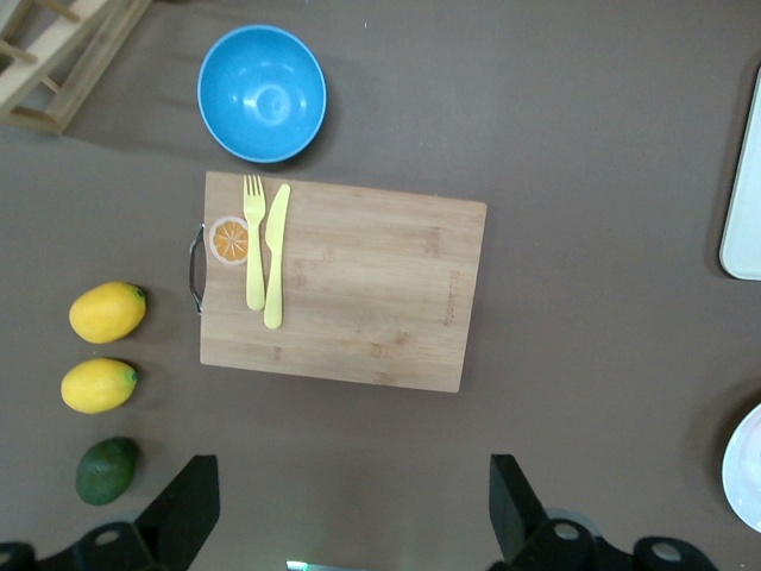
| Aim at the orange at 228,234 image vertical direction | up |
| Aim at the wooden cutting board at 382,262 image vertical direction | up |
| L/R of the orange at 228,234 w.r.t. gripper | left |
